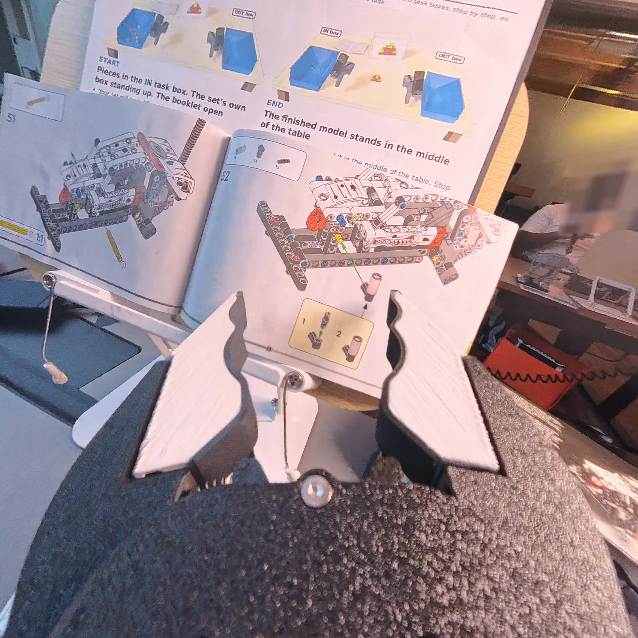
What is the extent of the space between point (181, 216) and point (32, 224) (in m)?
0.134

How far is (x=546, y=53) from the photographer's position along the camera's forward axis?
2.899 meters

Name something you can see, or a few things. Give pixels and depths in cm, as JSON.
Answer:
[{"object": "open instruction booklet", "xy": [241, 214], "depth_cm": 16.8}, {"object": "printed sheet", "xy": [310, 69], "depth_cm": 16.6}]

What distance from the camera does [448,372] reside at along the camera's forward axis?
8.4 cm

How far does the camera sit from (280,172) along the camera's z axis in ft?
0.532

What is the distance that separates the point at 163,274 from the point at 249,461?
160 mm

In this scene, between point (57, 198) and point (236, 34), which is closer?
point (236, 34)

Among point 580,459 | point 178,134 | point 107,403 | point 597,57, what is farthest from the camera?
point 597,57

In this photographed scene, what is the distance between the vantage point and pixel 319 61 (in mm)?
164

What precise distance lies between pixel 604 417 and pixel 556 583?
2447mm

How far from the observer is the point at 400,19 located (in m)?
0.158

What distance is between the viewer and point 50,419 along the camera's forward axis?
0.887 feet

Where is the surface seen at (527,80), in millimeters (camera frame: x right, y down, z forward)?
(2386, -2737, 3068)

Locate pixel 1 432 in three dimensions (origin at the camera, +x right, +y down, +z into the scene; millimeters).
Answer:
(-297, 107, 251)

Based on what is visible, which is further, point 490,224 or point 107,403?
point 107,403

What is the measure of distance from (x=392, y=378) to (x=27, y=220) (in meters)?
0.292

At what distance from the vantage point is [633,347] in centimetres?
121.6

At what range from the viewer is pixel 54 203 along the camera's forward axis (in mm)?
199
